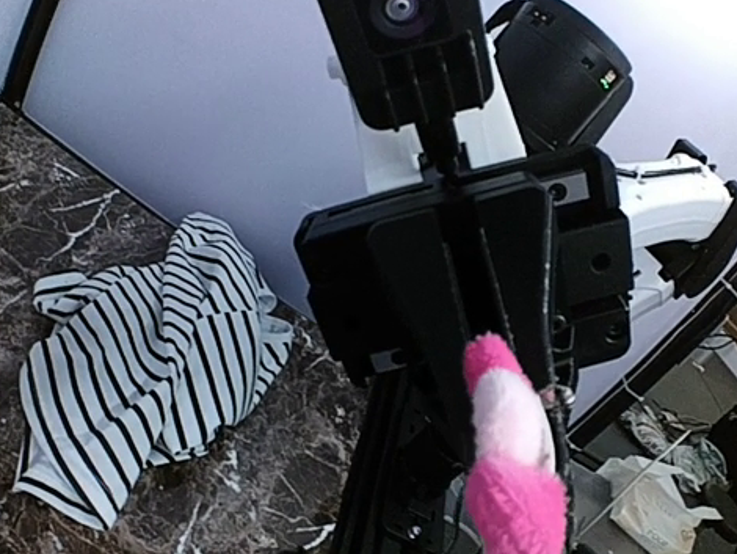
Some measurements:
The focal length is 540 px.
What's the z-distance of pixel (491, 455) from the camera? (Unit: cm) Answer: 7.0 cm
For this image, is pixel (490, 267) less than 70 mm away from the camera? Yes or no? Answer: no
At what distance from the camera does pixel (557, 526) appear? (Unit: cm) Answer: 6.4 cm
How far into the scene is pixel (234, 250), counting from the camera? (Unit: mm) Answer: 586 mm
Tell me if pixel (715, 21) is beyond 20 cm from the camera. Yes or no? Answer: yes
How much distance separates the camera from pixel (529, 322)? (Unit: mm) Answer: 110 mm
